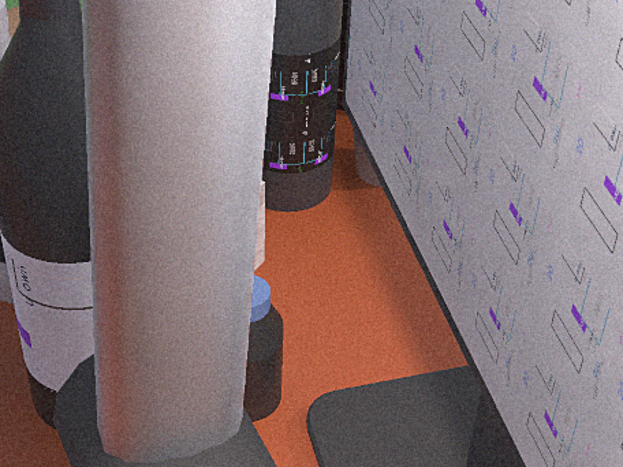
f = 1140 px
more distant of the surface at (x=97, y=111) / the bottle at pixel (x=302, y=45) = The bottle at pixel (x=302, y=45).
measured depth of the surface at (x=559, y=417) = 553 mm.
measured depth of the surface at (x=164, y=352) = 479 mm.
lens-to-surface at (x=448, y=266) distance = 681 mm.
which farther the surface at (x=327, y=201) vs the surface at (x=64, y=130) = The surface at (x=327, y=201).
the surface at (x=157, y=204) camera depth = 429 mm.
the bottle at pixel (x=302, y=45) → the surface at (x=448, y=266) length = 233 mm.
